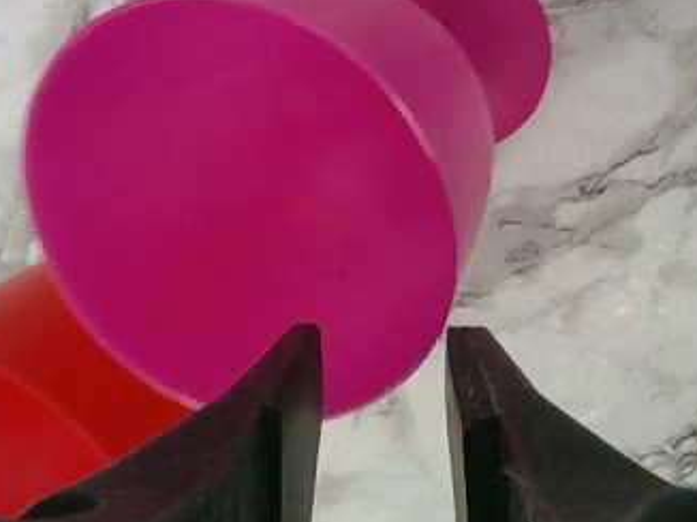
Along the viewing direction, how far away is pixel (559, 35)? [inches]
10.9
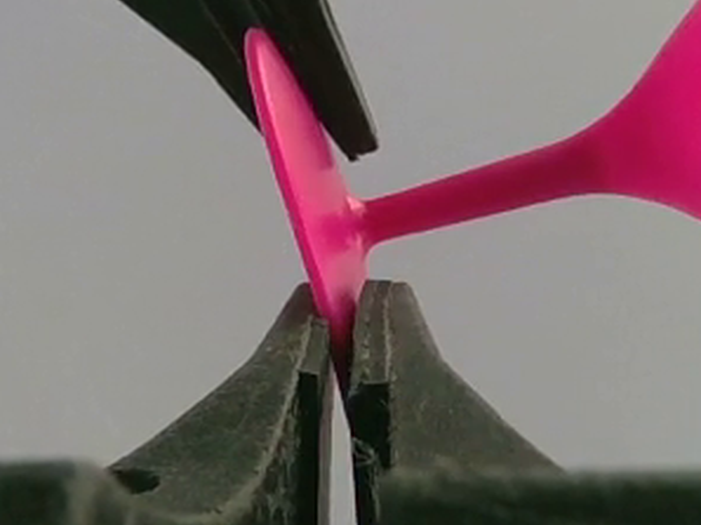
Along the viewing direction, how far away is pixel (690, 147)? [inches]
6.2
